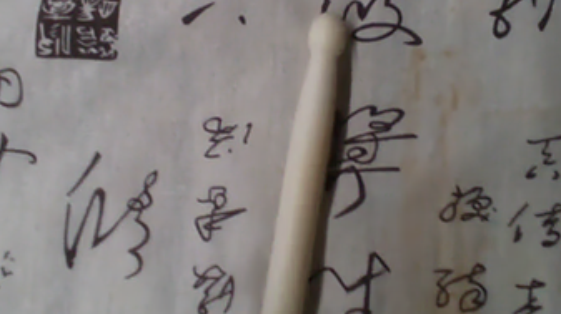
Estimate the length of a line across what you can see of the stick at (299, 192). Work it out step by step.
Physical size ≈ 1.6 cm
Opposite edges: (281, 190), (322, 196)
Apparent size = √((322 − 281)² + (196 − 190)²) = 41 px
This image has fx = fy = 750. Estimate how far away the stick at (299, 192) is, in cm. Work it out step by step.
Distance from the camera = focal length × physical size ÷ apparent size = 750 × 1.6 ÷ 41 = 29.3 cm
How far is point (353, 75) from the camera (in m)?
0.29
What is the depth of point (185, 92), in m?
0.29
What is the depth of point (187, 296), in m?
0.28
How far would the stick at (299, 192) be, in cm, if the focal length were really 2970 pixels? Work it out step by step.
Distance from the camera = focal length × physical size ÷ apparent size = 2970 × 1.6 ÷ 41 = 115.9 cm
